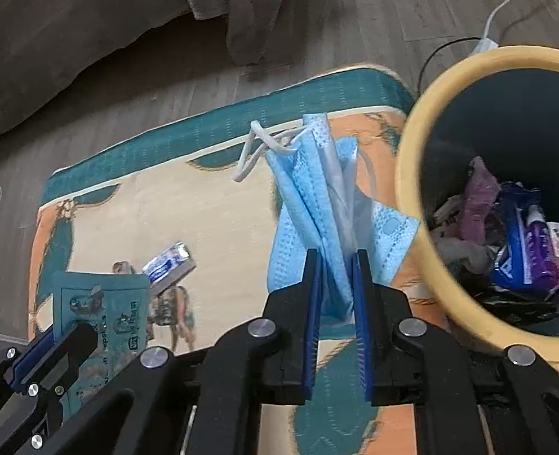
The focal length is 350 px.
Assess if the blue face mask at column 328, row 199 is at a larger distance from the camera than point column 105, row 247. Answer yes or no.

no

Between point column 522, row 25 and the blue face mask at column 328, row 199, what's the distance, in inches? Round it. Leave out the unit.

28

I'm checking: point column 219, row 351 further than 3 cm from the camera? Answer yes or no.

yes

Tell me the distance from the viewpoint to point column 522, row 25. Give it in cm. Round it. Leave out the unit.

49

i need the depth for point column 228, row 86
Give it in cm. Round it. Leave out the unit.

71

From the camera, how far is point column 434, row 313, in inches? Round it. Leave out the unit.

9

